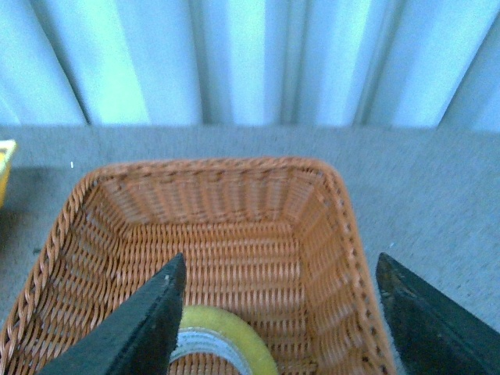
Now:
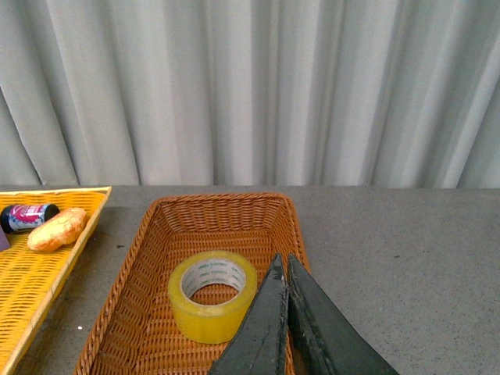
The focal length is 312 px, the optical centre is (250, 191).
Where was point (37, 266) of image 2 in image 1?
out of view
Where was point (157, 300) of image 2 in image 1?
out of view
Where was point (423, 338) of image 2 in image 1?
out of view
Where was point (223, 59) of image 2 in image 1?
out of view
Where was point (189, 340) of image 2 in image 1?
out of view
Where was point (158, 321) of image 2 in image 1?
out of view
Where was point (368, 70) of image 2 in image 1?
out of view
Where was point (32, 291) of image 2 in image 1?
out of view
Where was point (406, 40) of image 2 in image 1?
out of view
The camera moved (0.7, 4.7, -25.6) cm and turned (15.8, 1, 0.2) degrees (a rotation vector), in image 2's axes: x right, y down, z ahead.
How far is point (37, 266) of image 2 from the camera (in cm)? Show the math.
Match in image 1: out of view, so can't triangulate
Depth by eye ≈ 48.6 cm
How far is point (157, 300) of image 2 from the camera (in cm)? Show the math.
Match in image 1: out of view, so can't triangulate
Depth by eye ≈ 42.1 cm
